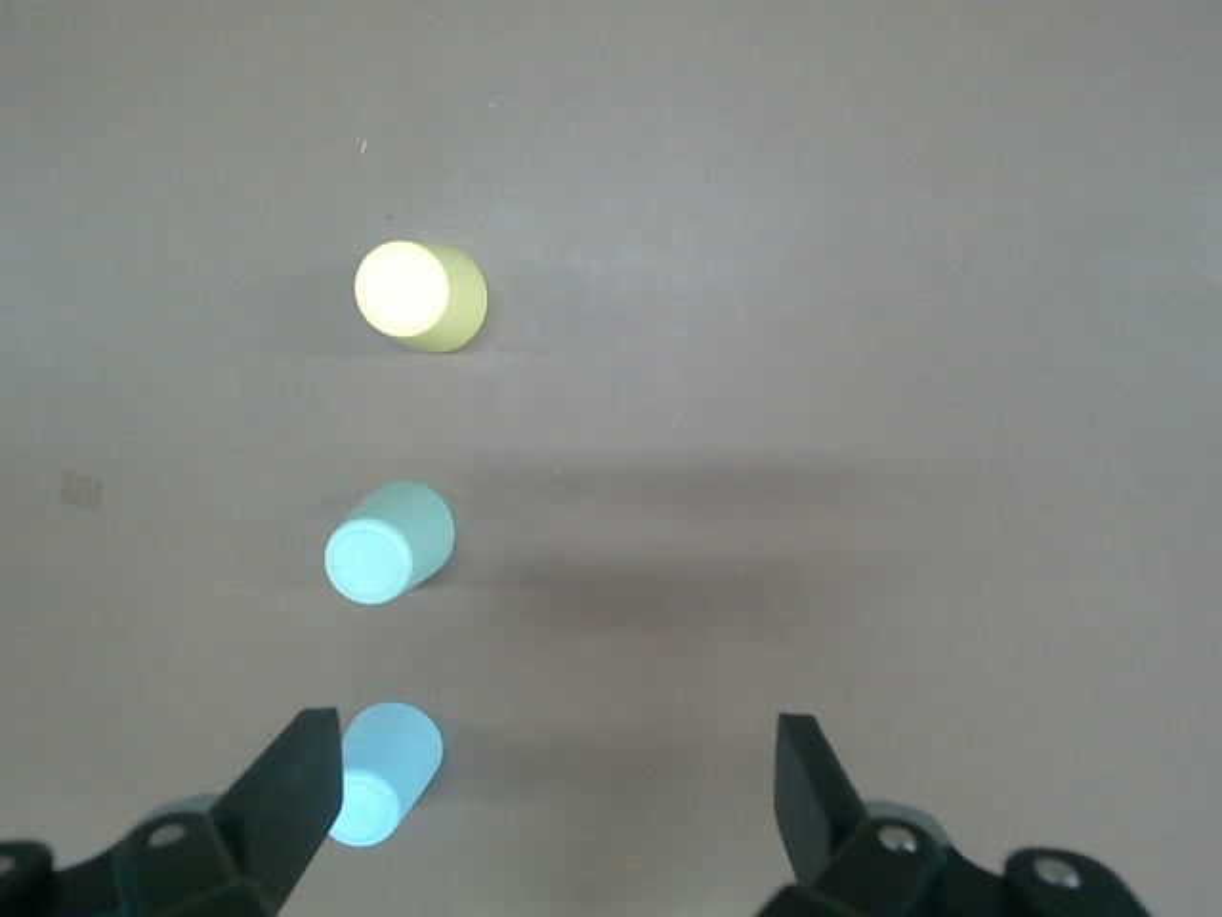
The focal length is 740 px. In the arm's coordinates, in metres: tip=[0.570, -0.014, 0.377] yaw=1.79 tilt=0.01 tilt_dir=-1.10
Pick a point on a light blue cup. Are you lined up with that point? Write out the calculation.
Light blue cup: at (396, 539)
Spot straight below the gripper: (601, 481)
Gap right in the picture: about -0.128 m
Gap up in the picture: about -0.024 m
Picture right, in the arm's axes = (cos(yaw), sin(yaw)) = (cos(1.79), sin(1.79)) = (-0.217, 0.976)
Picture up, in the arm's axes = (-sin(yaw), cos(yaw)) = (-0.976, -0.217)
Move = gap right * picture right + gap up * picture up = -0.128 * (-0.217, 0.976) + (-0.024) * (-0.976, -0.217) = (0.051, -0.120) m
Goal = tip + move = (0.570, -0.014) + (0.051, -0.120) = (0.621, -0.134) m
Length of the move = sqrt(0.051^2 + (-0.120)^2) = 0.130 m
Lined up (within 0.02 m)? 0.130 >= 0.02, so no
